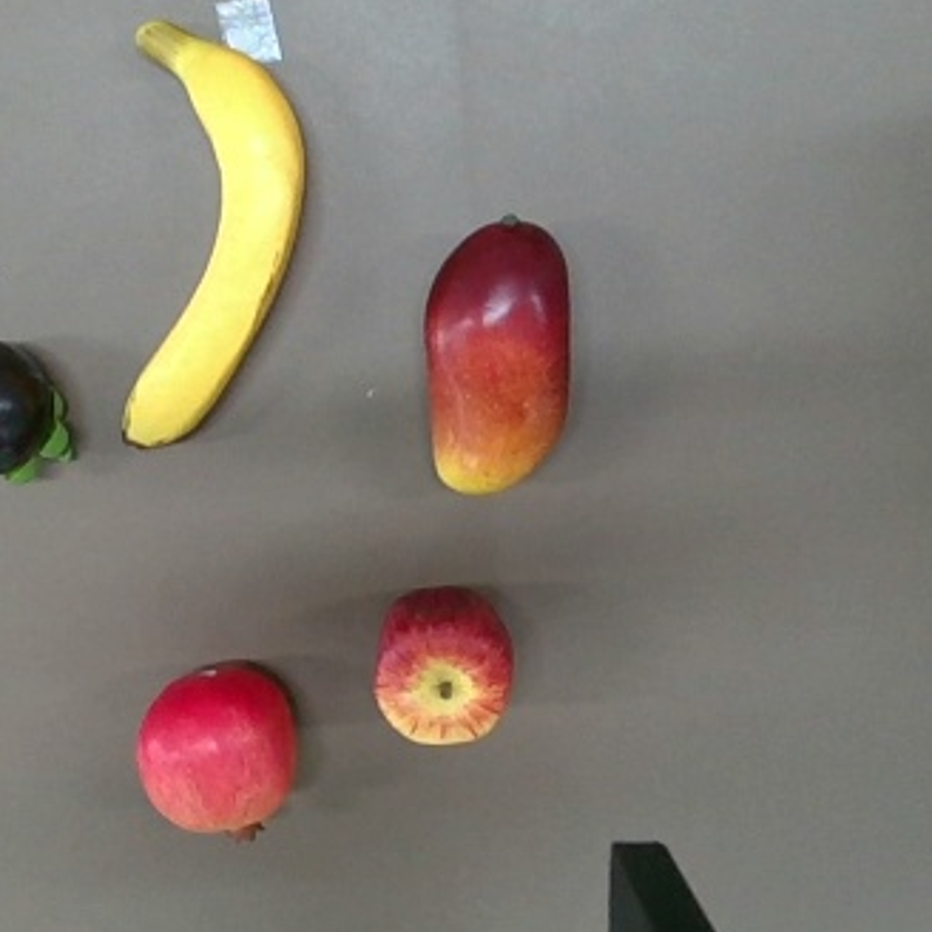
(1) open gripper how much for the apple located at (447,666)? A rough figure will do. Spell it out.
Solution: Sixty-one millimetres
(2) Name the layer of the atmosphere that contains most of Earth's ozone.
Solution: Most of Earth's ozone is in the stratosphere.
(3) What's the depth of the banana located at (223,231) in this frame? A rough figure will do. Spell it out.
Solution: Four hundred seventy-seven millimetres
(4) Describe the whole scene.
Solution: Several pieces of fruit, which may be models, are spread out on a plain grey-brown surface, including a banana, a red and yellow mango, an apple and a pinkish-red pomegranate. A dark, rounded item with green leafy parts is cut off at the left edge, and a small shiny silvery patch sits near the top. A dark piece, probably part of the gripper, pokes in at the bottom.
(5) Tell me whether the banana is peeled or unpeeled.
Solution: The banana is unpeeled.
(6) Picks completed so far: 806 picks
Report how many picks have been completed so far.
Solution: 806 picks have been completed so far.
